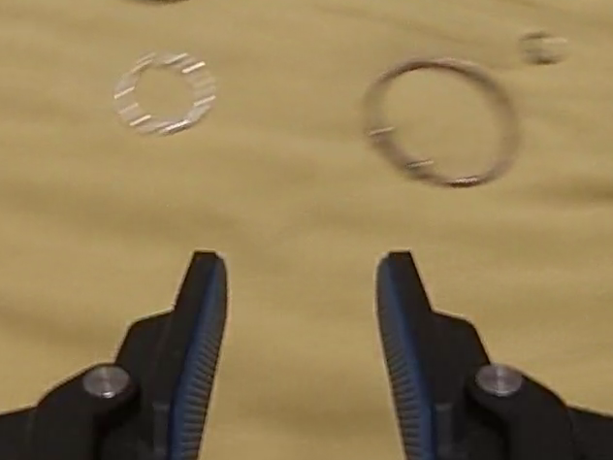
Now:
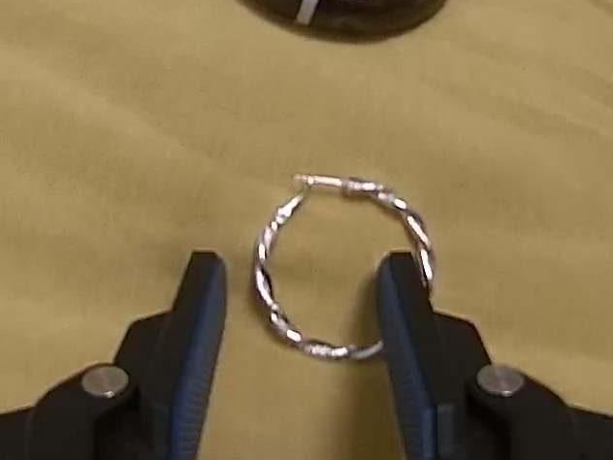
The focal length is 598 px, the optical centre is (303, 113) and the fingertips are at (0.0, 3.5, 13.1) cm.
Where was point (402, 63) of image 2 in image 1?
[195, 7]
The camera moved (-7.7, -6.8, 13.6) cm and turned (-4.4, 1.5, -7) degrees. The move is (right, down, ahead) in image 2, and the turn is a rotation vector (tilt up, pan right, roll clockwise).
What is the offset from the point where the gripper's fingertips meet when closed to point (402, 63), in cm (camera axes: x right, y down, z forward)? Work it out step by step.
In image 1: (195, 7)
Lens distortion: small
With the camera's turn undone = (195, 7) rotated by (4.4, -1.5, 7) degrees = (194, -55)
Disparity in x = 194 - 402 = -208 px
Pixels from centre = 194 - 303 = -109 px
Depth = (focal length * move right - pixels from centre * move ahead) / disparity = (598 * (-7.7) - (-109) * 13.6) / (-208) = (-4604.6 - (-1482.4)) / (-208) = -3122.2 / (-208) = 15.0 cm
Right of the camera = (x - centre x) * depth / focal length = (402 - 303) * 15.0 / 598 = 2.5 cm
Down from the camera = (y - centre y) * depth / focal length = (63 - 113) * 15.0 / 598 = -1.3 cm
Offset = (right, down, depth) - fingertips = (2.5, -1.3, 15.0) - (0.0, 3.5, 13.1) = (2.5, -4.8, 1.9) cm
If I closed now, would that point be between the fingertips? no
